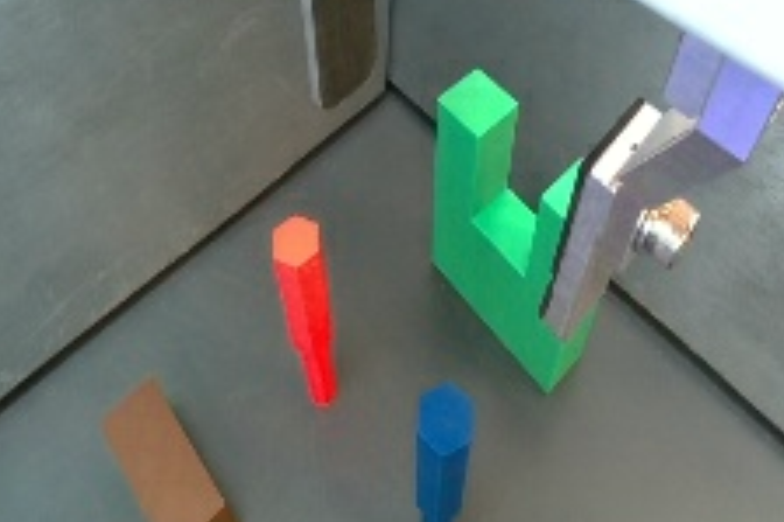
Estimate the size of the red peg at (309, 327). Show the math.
Physical size: about 9.8 cm
Edge pixels: (292, 219), (323, 406)
Size in the image = sqrt((323 - 292)^2 + (406 - 219)^2) = 190 px
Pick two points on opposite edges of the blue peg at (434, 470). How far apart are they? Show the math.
Physical size: about 1.9 cm
Edge pixels: (417, 469), (466, 472)
Size in the image = sqrt((466 - 417)^2 + (472 - 469)^2) = 49 px
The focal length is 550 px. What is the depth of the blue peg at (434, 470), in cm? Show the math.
Distance from the camera = focal length * physical size / size in the image = 550 * 1.9 / 49 = 21.3 cm
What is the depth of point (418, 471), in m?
0.219
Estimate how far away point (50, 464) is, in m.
0.295
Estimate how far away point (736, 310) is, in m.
0.309
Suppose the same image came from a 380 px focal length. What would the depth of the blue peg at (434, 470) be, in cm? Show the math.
Distance from the camera = focal length * physical size / size in the image = 380 * 1.9 / 49 = 14.7 cm
